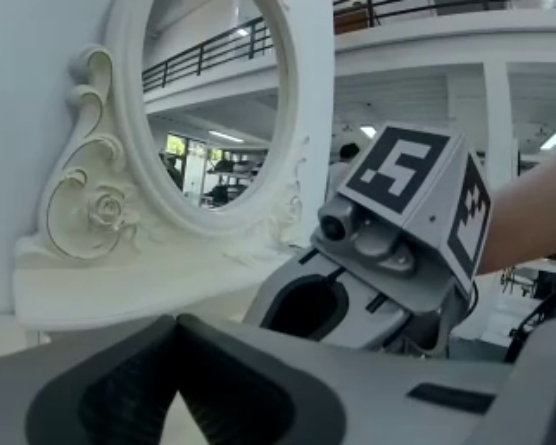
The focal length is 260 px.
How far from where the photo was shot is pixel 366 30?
249.4 cm

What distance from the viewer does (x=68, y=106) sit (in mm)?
263

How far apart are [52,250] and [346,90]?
3.95 metres

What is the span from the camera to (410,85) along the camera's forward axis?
9.945 feet

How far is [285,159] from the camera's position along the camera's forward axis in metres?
0.67

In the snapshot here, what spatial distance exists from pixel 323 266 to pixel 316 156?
739 mm

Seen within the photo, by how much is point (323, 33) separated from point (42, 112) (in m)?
1.02

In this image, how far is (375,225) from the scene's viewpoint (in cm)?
16.4

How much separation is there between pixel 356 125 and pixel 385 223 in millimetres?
5249

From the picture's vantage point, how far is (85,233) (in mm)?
298

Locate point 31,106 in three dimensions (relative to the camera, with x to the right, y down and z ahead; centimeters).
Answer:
(-31.9, -15.4, 22.0)

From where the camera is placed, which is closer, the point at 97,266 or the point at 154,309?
the point at 154,309

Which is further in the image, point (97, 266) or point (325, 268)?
point (97, 266)

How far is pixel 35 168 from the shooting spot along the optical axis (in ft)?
0.81

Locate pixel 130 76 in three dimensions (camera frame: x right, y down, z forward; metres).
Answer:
(-0.196, -0.207, 0.288)

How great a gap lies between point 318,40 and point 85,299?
1.04 m

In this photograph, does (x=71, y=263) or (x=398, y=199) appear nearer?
(x=398, y=199)

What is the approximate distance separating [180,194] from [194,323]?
353 mm

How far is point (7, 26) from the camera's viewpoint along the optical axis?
15.7 centimetres

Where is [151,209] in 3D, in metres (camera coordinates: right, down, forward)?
(-0.200, -0.017, 0.384)

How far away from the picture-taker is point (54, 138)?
258 mm
